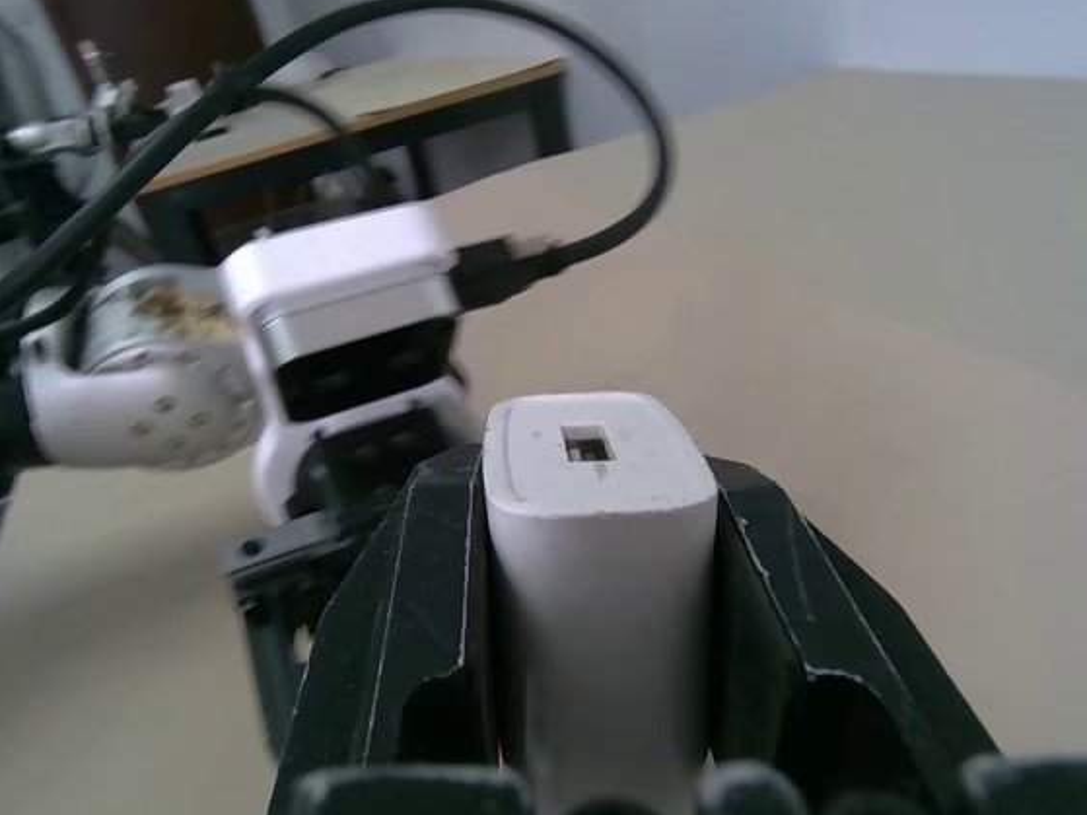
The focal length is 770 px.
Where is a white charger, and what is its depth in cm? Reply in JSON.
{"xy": [597, 483], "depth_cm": 7.2}
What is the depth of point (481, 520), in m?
0.074
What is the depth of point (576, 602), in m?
0.069
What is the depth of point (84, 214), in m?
0.184
